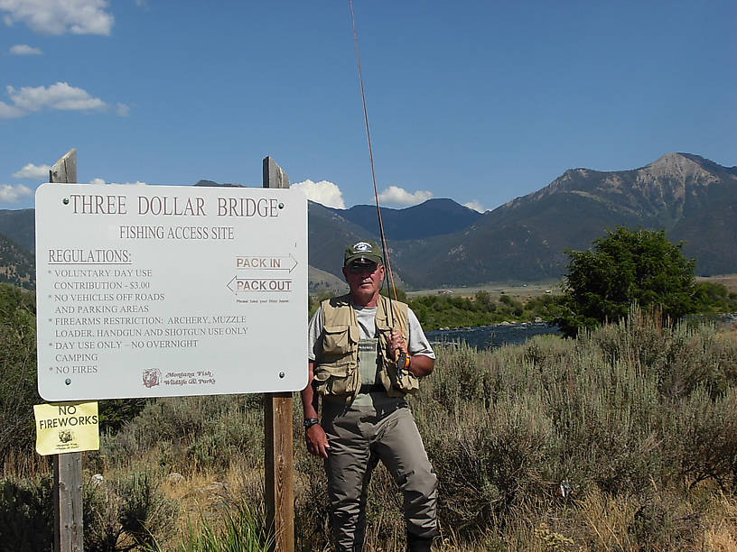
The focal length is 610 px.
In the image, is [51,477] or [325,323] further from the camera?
[51,477]

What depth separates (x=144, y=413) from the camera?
740cm

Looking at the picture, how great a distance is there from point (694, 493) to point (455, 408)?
1.87 meters

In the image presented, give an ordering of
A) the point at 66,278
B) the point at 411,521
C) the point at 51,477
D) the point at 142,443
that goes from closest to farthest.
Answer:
the point at 66,278, the point at 411,521, the point at 51,477, the point at 142,443

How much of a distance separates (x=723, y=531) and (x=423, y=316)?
45420 millimetres

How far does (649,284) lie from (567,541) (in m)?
12.6

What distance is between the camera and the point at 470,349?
7.30 meters

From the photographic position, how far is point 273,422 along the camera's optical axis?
318 cm

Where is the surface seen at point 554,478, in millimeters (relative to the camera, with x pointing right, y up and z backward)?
(1309, -1430, -4336)

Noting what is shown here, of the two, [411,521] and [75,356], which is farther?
[411,521]

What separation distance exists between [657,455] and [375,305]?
2.51 m

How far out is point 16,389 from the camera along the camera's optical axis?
584 centimetres

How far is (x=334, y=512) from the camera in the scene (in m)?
3.47

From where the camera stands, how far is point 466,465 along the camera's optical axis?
4.34m

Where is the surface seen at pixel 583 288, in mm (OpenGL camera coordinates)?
(5338, -303, -15305)

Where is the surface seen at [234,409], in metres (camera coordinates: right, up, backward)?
(-1.63, -1.63, -7.46)

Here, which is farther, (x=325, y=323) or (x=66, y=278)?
(x=325, y=323)

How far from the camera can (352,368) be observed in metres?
3.41

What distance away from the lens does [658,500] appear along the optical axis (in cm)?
373

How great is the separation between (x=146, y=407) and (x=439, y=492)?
15.0 ft

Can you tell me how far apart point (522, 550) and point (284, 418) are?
1.68 metres

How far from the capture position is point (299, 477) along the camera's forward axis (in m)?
4.77

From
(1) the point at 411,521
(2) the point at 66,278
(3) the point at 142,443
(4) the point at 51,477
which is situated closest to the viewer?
(2) the point at 66,278
